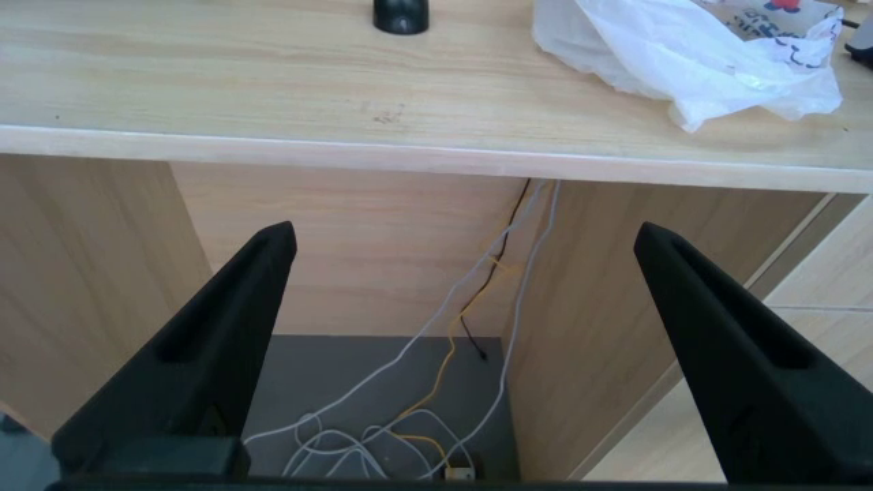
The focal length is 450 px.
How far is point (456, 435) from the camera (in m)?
1.09
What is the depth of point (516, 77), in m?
0.35
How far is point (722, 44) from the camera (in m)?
0.29
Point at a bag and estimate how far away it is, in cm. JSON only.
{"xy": [723, 56], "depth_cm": 28.9}
